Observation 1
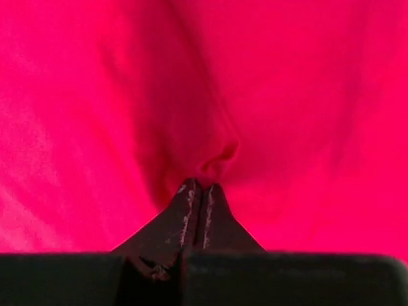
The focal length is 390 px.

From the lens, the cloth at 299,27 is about 13 cm away.
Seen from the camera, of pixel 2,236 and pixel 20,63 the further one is pixel 2,236.
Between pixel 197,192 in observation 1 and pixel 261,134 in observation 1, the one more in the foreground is pixel 197,192 in observation 1.
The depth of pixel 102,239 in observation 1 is 19 cm.
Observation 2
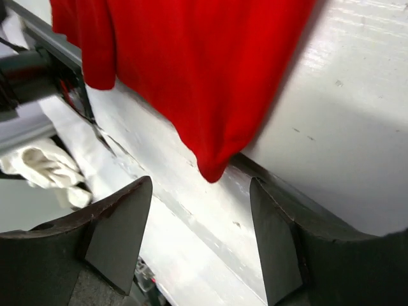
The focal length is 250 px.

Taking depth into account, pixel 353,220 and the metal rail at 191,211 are 15 cm apart.
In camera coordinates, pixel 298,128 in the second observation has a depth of 11 cm.
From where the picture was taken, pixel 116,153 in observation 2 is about 34 cm away.
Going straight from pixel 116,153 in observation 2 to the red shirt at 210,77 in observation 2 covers 25 cm.
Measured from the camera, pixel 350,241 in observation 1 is 17 cm away.
